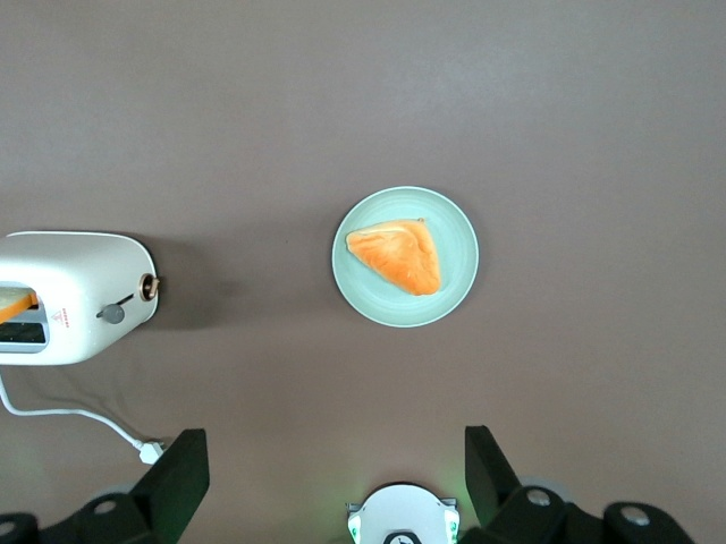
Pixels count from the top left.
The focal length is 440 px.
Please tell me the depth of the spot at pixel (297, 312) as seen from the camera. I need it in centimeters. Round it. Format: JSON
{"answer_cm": 65}
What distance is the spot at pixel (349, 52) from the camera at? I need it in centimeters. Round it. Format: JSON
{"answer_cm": 55}
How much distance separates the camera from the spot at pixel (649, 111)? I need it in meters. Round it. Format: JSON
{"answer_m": 0.55}
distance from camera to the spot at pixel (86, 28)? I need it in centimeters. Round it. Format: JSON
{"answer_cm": 55}
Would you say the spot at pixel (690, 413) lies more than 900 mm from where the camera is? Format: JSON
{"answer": false}
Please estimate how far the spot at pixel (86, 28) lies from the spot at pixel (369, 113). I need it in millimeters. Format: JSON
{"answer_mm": 374}
